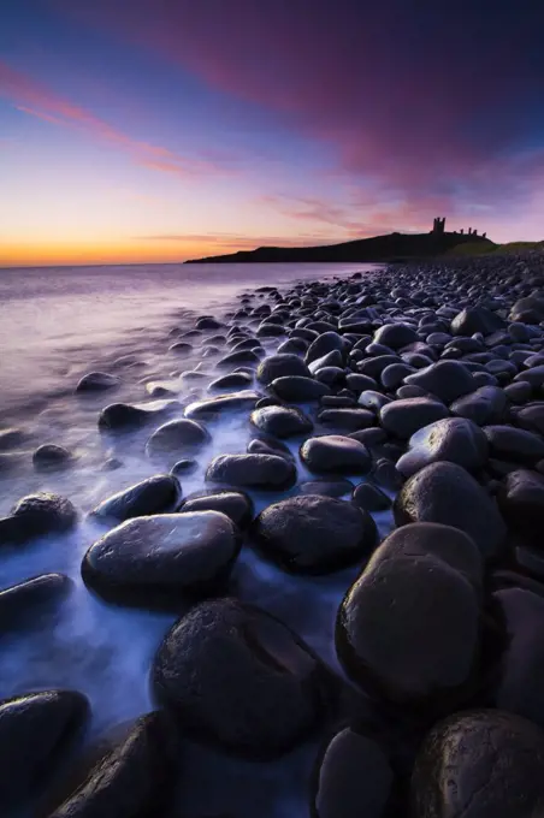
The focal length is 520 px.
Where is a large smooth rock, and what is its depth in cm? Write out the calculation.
Pixel: (241, 679)
Opposite edges: (165, 638), (319, 721)
Span in pixels = sqrt((319 - 165)^2 + (721 - 638)^2) = 175 px
Actual span: about 52.0 cm
Depth = focal length * actual span / span in pixels = 520 * 52.0 / 175 = 154.5 cm
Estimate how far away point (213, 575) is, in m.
1.95
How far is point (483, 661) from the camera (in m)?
1.54
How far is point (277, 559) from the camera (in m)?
2.17
